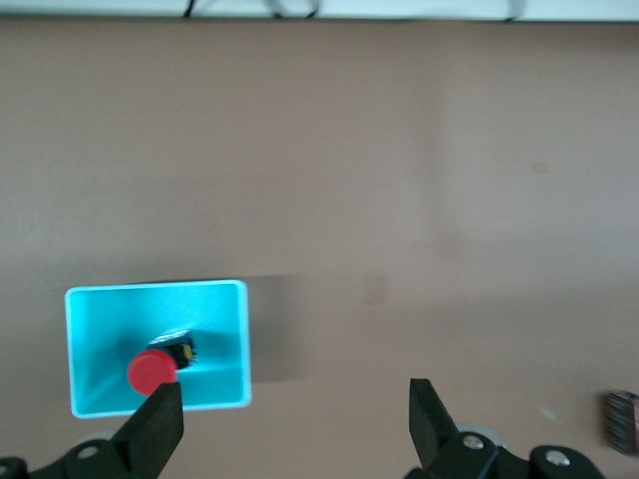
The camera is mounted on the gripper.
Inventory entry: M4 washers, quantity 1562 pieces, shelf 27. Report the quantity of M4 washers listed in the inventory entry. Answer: The entry lists 1562 pieces of M4 washers.
How far is the surface at <144, 341> from the spot at <152, 370>? (Unit: metres) Answer: 0.085
Need depth of the spot at <152, 370> from the camera. (Unit: metres) Answer: 0.315
Can you tell how far the surface at <173, 101> is from the camera? (Unit: metres) Answer: 0.385
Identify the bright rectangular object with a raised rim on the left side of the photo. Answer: It is a light blue open bin or tray.
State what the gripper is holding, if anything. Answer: The gripper doesn't appear to be holding anything.
What depth would a depth sensor at the camera report for the surface at <189, 324>? (Unit: metres) Answer: 0.393
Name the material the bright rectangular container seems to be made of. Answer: Smooth plastic
